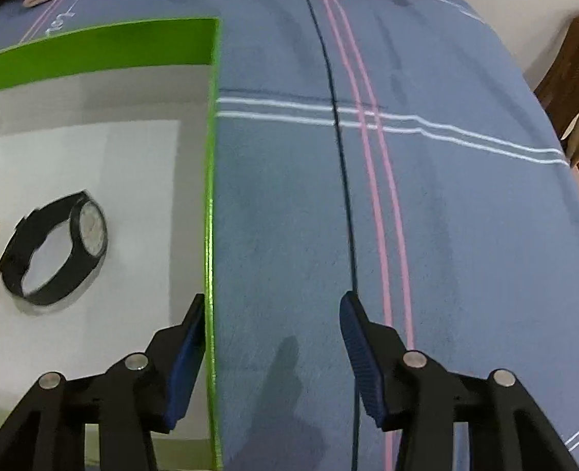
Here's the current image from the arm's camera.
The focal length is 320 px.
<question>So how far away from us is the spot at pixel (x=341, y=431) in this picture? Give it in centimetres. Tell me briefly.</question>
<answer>It's 14.9 centimetres away.</answer>
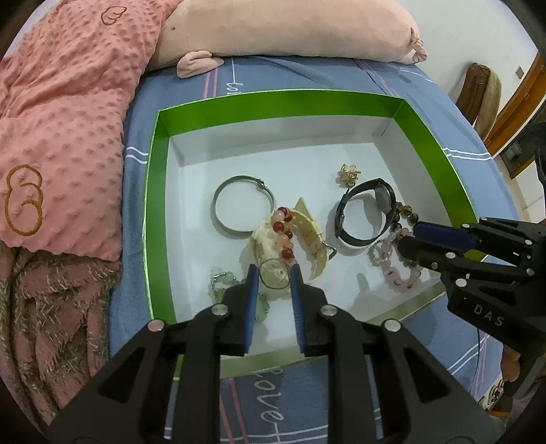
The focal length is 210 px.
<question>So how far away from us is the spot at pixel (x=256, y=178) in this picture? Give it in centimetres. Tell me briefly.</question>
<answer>It's 20.8 centimetres away.</answer>
